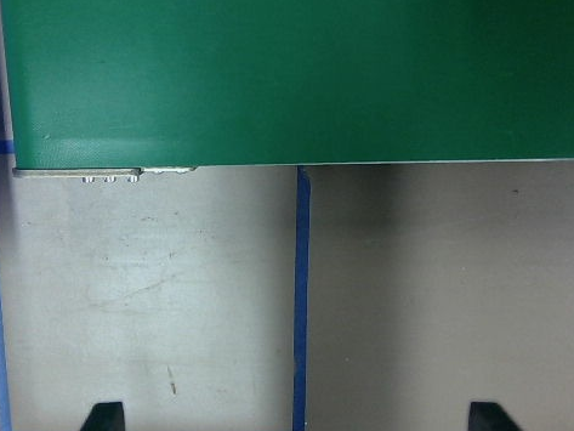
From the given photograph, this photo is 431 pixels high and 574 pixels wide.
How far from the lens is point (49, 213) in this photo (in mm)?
419

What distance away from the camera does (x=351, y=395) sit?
1.518 feet

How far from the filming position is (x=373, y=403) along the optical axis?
46.5cm

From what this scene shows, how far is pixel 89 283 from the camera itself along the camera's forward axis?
43.2 cm

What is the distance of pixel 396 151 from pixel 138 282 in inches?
8.68

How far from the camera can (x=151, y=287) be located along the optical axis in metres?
0.436

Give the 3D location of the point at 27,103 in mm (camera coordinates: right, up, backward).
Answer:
(-158, 68, -335)

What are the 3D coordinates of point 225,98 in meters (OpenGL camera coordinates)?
(-0.038, 0.071, -0.341)

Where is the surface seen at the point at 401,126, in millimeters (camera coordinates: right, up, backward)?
(70, 54, -350)

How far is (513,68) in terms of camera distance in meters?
0.348

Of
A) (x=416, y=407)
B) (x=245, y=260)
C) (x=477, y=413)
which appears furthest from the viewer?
(x=416, y=407)

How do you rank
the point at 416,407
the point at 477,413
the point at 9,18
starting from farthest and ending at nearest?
1. the point at 416,407
2. the point at 9,18
3. the point at 477,413

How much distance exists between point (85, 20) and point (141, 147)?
0.267 ft

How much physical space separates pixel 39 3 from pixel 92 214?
15.8 centimetres

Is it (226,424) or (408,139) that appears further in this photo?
(226,424)

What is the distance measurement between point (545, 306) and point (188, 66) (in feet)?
1.090

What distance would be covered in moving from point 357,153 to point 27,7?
0.708 ft

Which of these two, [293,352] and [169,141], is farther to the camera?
[293,352]

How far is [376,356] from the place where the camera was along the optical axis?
45.7 centimetres

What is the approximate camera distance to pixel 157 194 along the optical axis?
42.1 centimetres

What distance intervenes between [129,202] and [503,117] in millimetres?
266

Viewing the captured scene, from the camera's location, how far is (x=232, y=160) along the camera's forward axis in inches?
13.68

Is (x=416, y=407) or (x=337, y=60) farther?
(x=416, y=407)
